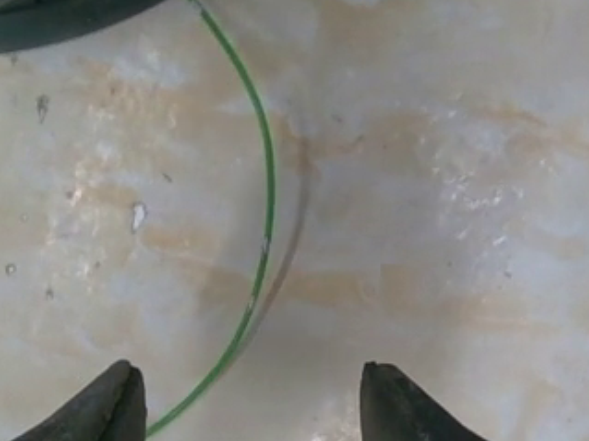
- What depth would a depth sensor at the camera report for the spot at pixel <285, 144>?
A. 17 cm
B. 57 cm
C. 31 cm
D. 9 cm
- A
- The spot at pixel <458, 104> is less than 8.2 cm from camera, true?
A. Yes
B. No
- B
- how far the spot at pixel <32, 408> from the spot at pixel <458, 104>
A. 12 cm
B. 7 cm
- A
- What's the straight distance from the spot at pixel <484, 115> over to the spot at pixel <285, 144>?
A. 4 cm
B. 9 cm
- A
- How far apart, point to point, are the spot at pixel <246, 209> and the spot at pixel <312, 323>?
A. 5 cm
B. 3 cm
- B
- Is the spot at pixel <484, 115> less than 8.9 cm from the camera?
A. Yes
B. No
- B
